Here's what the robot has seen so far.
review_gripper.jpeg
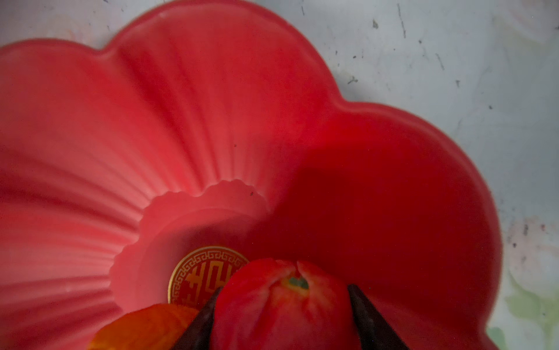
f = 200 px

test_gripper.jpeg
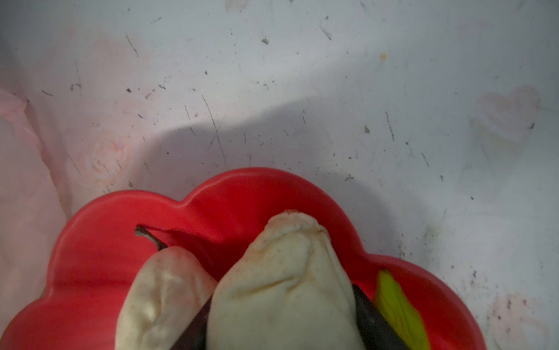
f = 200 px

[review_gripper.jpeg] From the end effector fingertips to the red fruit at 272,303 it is 31 mm.
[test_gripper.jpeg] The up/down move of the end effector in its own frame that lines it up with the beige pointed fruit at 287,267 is 31 mm up.
